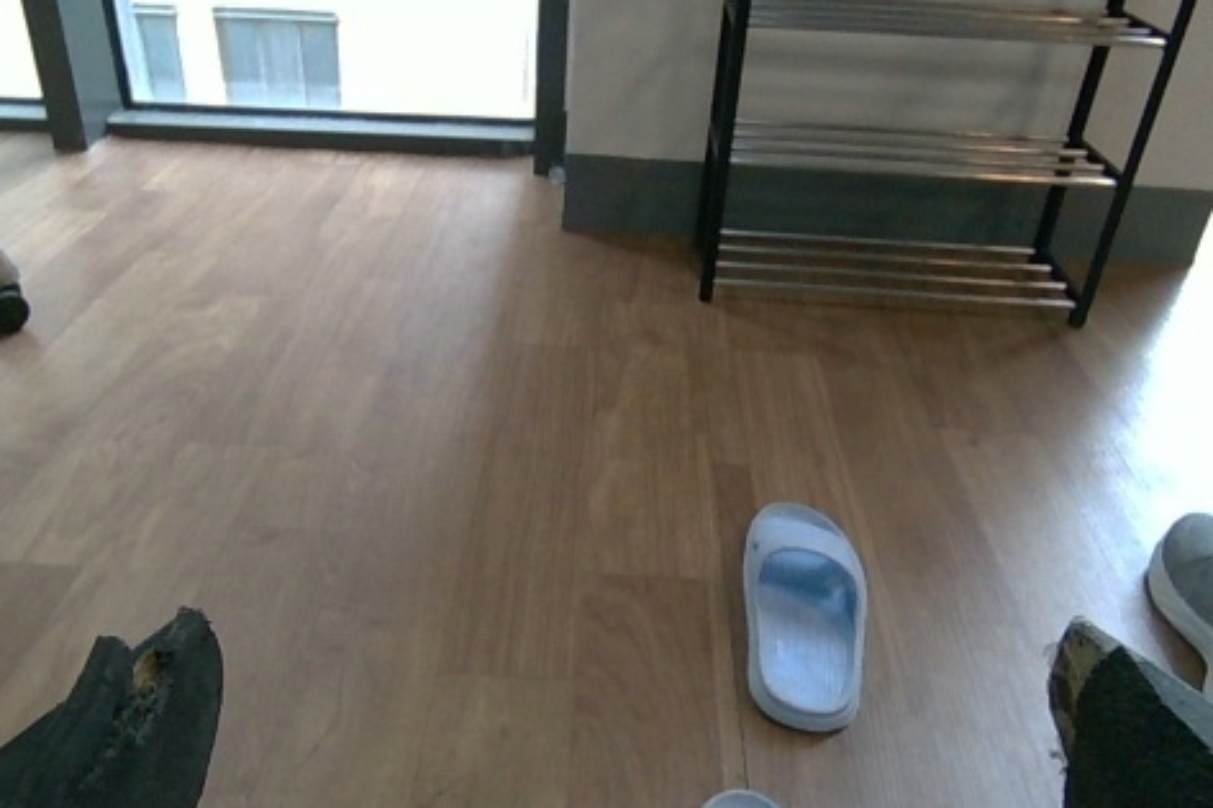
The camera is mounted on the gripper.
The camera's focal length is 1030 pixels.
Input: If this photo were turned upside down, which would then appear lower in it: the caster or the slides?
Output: The caster
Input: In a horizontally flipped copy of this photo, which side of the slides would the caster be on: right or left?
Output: Right
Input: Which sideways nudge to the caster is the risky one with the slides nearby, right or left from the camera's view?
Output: Right
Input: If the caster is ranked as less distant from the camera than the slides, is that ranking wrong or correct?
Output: Wrong
